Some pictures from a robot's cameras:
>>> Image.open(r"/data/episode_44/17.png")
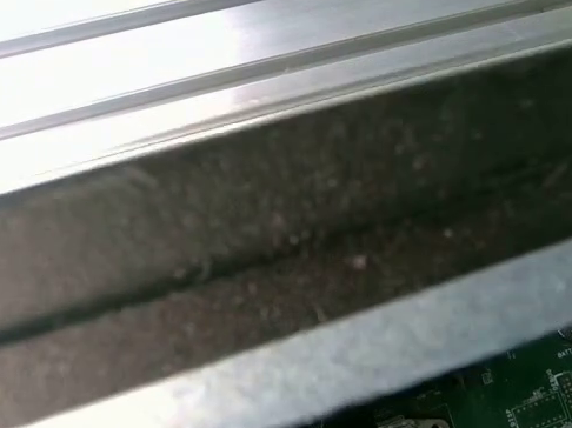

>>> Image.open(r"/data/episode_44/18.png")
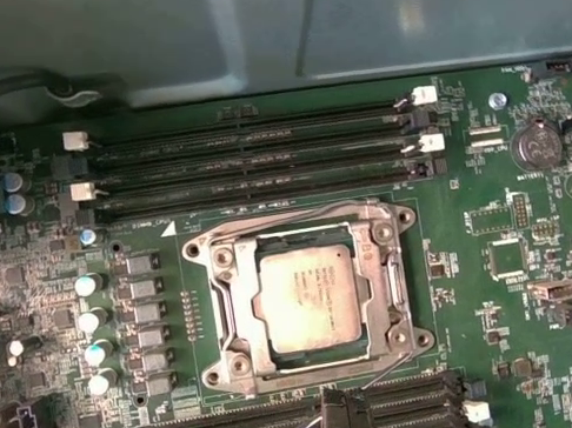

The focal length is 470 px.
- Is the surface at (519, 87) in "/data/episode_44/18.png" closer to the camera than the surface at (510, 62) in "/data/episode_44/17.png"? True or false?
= false
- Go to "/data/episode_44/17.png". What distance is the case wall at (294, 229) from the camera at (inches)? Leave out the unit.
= 1.1
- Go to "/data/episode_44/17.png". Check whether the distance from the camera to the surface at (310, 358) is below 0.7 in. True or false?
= false
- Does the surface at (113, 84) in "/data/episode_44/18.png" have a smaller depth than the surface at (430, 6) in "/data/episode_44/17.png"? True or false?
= true
